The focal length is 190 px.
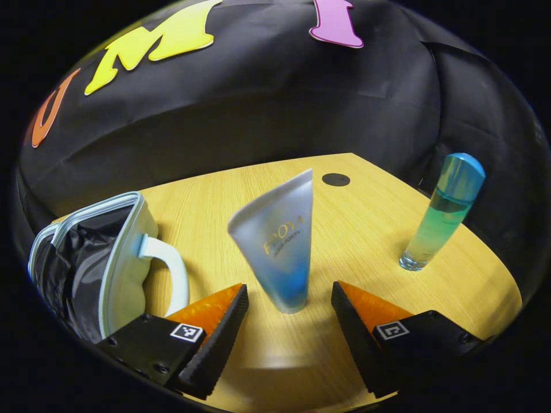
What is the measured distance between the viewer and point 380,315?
75 millimetres

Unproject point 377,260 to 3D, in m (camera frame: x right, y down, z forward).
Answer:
(0.106, 0.065, 0.161)

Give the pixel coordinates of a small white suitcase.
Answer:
(99,269)

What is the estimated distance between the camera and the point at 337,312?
0.114 meters

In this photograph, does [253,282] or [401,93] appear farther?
[401,93]

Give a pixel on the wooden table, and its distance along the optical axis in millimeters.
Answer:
(352, 241), 190 millimeters

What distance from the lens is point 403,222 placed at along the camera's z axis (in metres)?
0.205

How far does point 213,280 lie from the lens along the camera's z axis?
0.162m

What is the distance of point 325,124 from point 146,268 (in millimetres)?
455

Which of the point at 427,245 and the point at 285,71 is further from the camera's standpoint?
the point at 285,71

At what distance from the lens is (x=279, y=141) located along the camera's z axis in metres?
0.384

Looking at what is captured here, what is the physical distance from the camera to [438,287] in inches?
4.54

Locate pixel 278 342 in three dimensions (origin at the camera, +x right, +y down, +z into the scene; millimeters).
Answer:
(-2, 123, 107)

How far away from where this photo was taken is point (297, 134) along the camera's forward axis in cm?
38.1

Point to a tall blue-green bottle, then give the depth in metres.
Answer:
(442, 215), 0.096 metres

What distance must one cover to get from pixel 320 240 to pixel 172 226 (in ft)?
0.687

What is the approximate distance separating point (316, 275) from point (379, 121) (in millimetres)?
466

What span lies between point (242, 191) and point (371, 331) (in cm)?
28.0

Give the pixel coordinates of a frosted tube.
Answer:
(277, 246)

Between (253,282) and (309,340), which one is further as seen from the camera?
(253,282)

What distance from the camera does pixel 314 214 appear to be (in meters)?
0.237
